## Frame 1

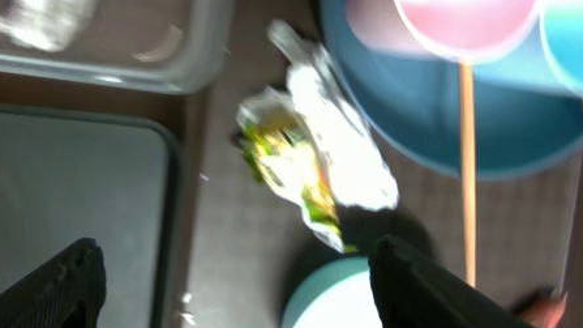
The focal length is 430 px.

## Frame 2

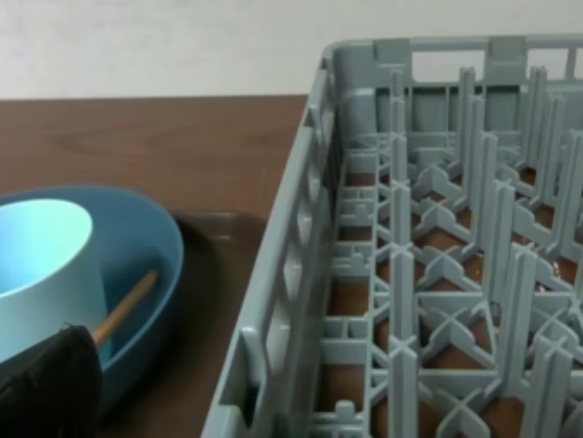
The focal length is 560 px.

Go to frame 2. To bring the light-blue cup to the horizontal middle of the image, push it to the right.
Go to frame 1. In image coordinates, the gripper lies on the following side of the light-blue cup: left.
